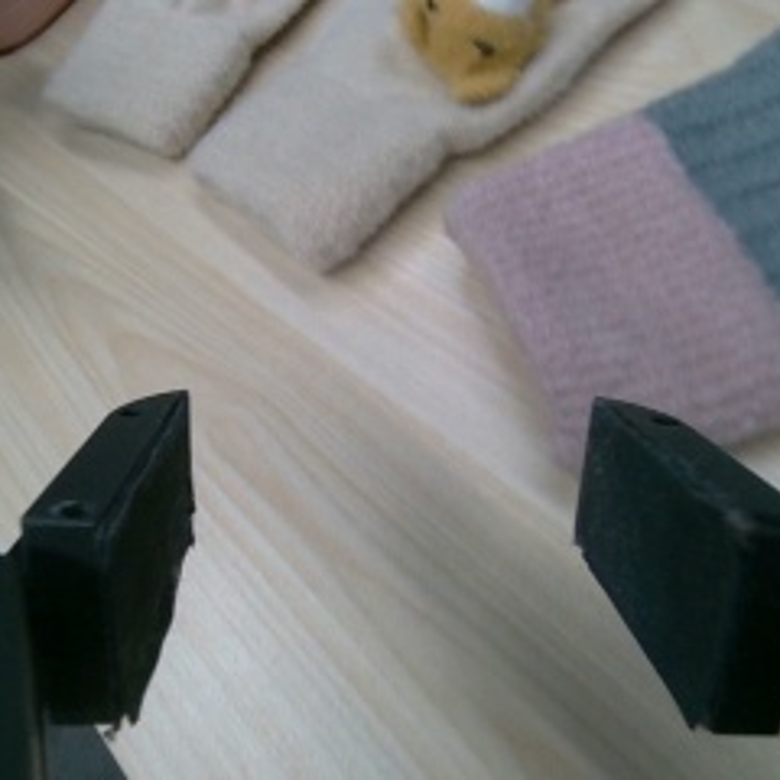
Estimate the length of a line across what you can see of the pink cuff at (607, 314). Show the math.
Physical span ≈ 5.0 cm
Opposite edges: (528, 352), (743, 251)
Span in the image = sqrt((743 - 528)^2 + (352 - 251)^2) = 238 px
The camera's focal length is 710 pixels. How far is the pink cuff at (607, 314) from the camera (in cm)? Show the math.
Depth = focal length * physical span / span in the image = 710 * 5.0 / 238 = 14.9 cm
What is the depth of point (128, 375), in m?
0.214
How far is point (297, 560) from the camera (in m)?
0.168
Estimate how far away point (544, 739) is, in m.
0.134
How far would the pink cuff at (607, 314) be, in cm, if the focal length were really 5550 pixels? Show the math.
Depth = focal length * physical span / span in the image = 5550 * 5.0 / 238 = 116.6 cm
